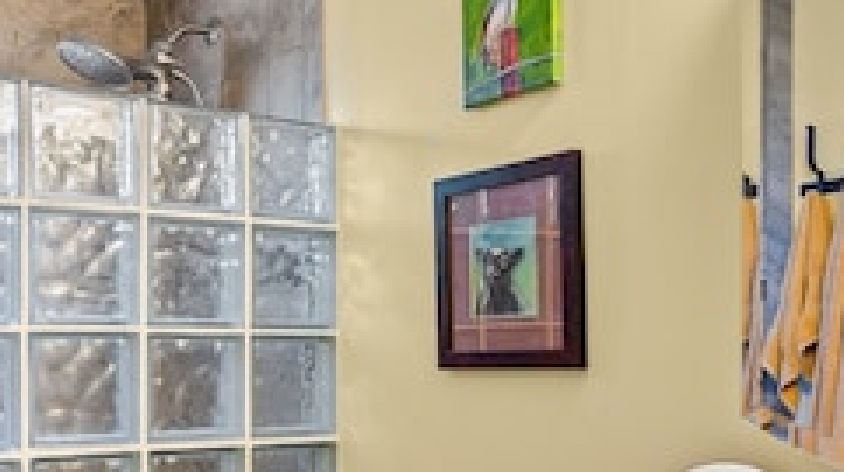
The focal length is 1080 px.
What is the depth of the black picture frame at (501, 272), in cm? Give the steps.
Opposite edges: (509, 163), (509, 369)
Actual size ~ 33.0 cm
Size in the image = 369 - 163 = 206 px
Depth = focal length * actual size / size in the image = 1080 * 33.0 / 206 = 173.0 cm
